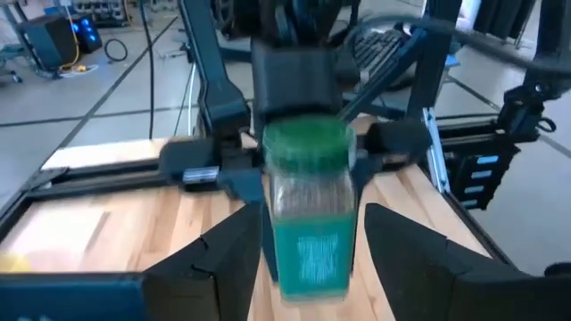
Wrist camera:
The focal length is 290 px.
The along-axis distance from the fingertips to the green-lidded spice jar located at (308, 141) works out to 1.3 in.
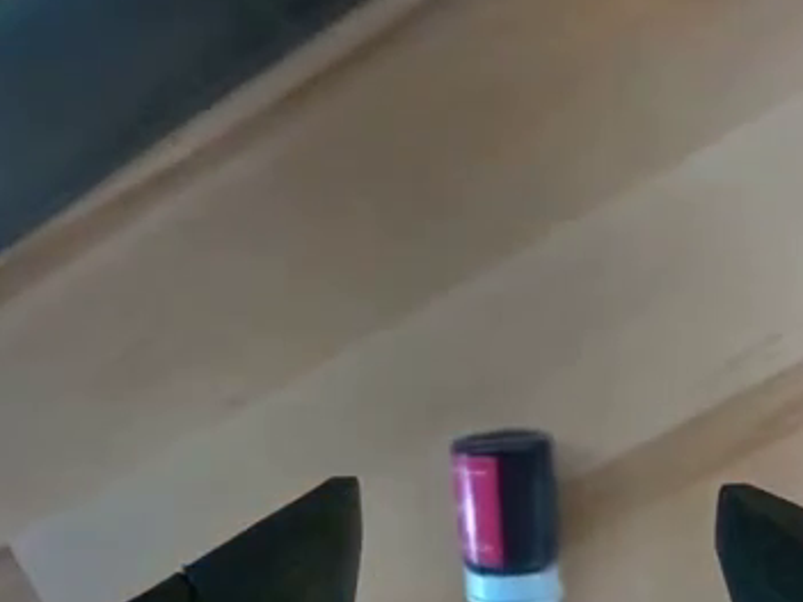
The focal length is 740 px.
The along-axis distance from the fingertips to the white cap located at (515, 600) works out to 0.6 in.
